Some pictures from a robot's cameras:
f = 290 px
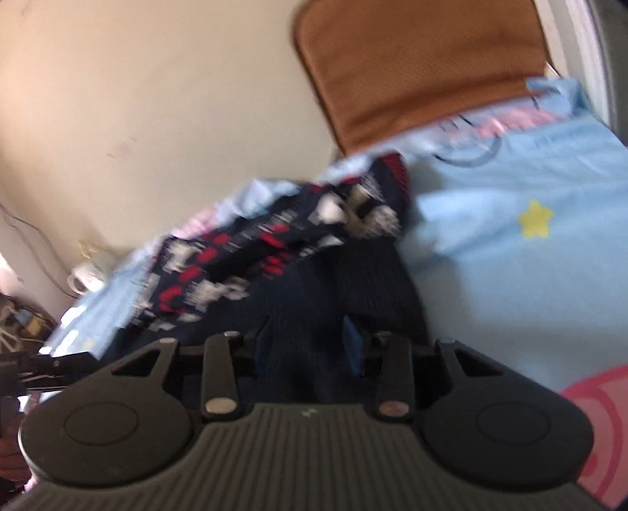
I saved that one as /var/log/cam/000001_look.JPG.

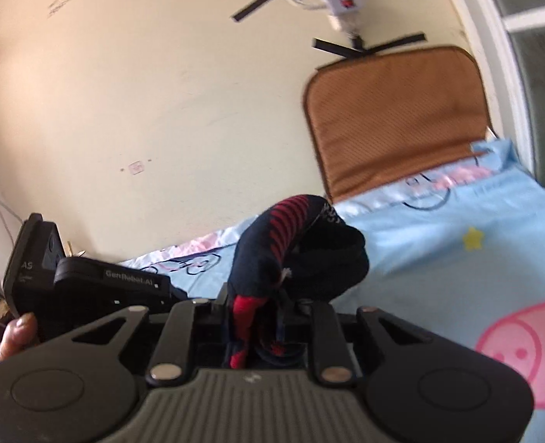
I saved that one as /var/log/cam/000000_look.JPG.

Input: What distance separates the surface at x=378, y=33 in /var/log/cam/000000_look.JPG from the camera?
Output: 443 mm
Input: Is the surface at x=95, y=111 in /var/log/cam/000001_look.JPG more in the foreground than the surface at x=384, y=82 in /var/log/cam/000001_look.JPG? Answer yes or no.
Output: no
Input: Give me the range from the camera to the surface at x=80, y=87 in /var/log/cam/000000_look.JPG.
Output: 541 mm
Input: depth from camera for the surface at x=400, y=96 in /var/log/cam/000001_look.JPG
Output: 356 mm
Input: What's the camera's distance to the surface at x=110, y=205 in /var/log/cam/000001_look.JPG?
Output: 594 mm
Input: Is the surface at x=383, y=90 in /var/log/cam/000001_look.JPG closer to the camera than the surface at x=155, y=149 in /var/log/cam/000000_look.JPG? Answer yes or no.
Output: yes
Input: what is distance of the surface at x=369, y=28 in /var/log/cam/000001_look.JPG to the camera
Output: 310 mm
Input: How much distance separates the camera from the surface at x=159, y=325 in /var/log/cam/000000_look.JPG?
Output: 80 mm
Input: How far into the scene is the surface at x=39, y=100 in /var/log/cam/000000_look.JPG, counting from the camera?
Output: 557 mm
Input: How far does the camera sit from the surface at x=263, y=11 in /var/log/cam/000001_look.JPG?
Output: 326 mm
